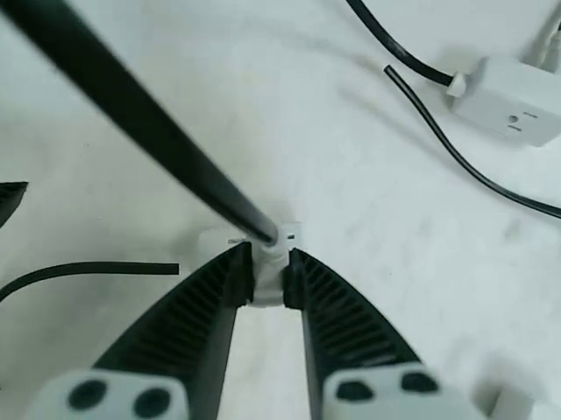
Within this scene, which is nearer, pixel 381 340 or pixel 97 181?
pixel 381 340

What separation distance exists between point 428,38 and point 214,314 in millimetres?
189

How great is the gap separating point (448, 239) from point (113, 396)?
0.17 meters

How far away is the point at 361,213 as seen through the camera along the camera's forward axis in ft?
0.66

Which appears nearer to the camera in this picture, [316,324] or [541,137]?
[316,324]

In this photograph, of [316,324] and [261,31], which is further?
[261,31]

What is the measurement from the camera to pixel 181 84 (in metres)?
0.21

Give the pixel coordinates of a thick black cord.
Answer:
(132, 115)

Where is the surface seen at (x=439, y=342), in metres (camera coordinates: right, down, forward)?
(0.080, 0.067, 0.195)

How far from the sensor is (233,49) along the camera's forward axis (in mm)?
213

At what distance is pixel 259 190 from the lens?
0.677 feet

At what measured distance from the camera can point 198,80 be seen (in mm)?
213

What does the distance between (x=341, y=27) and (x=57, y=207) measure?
0.17 metres

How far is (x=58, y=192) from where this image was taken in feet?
0.67

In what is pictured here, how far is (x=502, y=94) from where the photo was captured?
0.18 m

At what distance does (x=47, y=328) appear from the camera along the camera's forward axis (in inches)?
7.59

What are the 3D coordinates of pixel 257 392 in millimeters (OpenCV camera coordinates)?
(-9, 90, 191)

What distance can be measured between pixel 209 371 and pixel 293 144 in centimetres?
13.8
